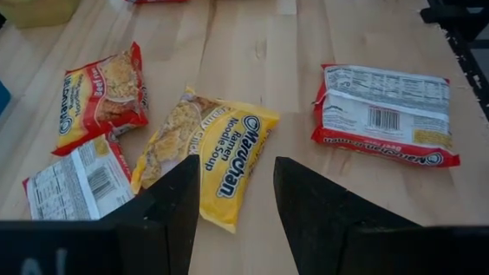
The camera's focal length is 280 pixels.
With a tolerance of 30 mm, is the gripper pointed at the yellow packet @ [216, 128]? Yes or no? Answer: No
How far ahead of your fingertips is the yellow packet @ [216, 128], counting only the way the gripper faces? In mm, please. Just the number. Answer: 175
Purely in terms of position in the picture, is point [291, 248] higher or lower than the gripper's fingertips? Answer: Lower
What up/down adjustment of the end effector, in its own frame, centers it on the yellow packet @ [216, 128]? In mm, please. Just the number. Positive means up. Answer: -51
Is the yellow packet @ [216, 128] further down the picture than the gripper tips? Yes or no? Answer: No
